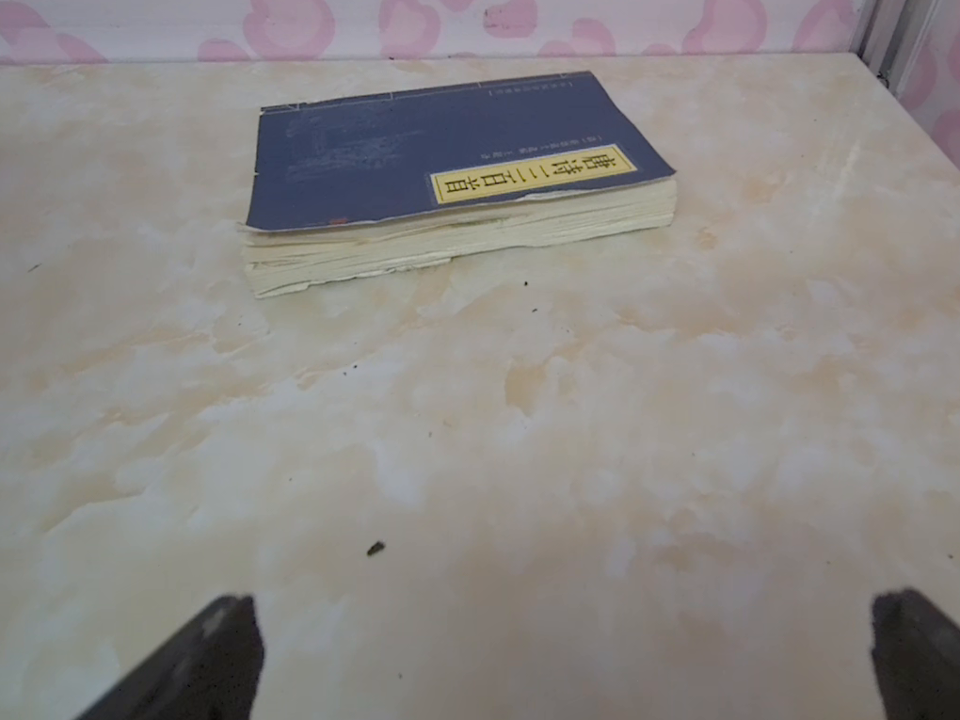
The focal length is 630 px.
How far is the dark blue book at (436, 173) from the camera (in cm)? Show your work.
True size ≈ 18.5 cm
Opposite edges: (249, 205), (646, 139)
Apparent size = √((646 − 249)² + (205 − 139)²) = 402 px
Distance from the camera = focal length × true size ÷ apparent size = 630 × 18.5 ÷ 402 = 29.0 cm
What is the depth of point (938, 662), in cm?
7.8
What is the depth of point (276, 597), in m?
0.177
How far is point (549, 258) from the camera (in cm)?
27.8
